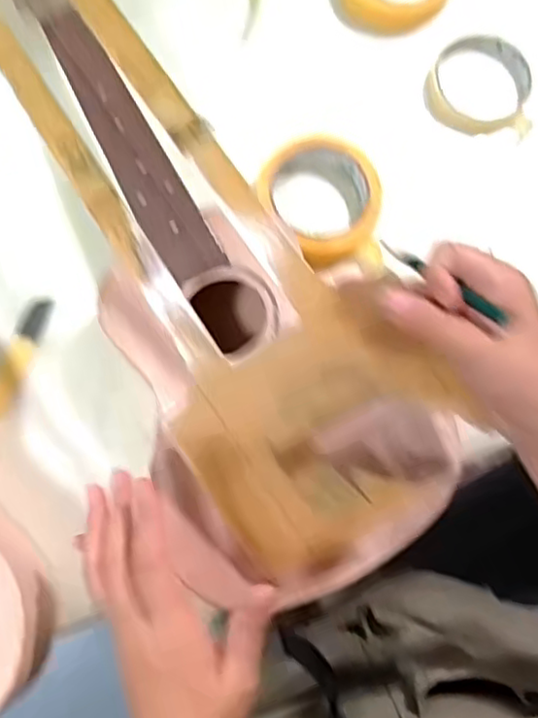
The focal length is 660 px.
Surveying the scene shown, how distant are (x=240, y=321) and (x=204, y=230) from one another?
3.35 inches

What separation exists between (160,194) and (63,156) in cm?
9.3

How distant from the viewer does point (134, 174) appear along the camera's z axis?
47.5cm

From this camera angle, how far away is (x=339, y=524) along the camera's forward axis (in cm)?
39.2

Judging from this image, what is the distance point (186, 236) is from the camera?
46.6 centimetres

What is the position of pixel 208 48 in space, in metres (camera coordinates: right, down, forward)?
(-0.057, -0.293, 0.604)

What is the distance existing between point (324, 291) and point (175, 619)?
0.19 metres

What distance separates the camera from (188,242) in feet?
1.53

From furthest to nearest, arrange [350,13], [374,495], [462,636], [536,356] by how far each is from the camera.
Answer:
[350,13]
[462,636]
[374,495]
[536,356]

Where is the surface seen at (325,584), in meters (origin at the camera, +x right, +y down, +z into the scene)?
(0.035, 0.140, 0.419)

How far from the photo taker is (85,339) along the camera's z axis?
1.644 feet

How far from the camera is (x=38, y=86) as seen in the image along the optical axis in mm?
388

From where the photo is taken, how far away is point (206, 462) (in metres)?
0.40

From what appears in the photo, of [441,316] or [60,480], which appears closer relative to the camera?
[441,316]

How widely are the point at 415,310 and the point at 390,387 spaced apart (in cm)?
4.8

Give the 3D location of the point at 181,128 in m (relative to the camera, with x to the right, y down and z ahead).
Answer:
(-0.051, -0.133, 0.373)

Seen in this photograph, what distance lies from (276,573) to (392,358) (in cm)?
14.6

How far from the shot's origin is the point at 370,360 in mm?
371

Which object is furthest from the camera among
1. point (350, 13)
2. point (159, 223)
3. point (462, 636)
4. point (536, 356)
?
point (350, 13)

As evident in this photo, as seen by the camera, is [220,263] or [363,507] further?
[220,263]

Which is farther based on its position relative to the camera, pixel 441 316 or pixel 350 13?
pixel 350 13

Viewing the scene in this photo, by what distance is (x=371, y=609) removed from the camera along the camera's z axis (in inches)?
23.06

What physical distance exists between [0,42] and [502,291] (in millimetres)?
328
